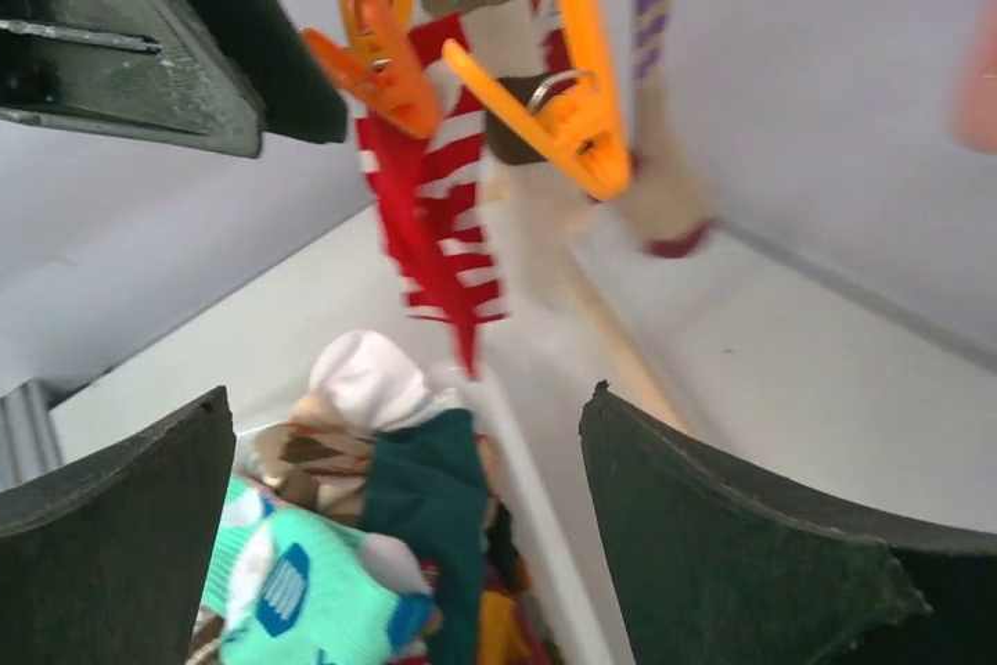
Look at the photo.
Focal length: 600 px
In order to align with the sock at column 321, row 615, should the arm translate left or right?

left

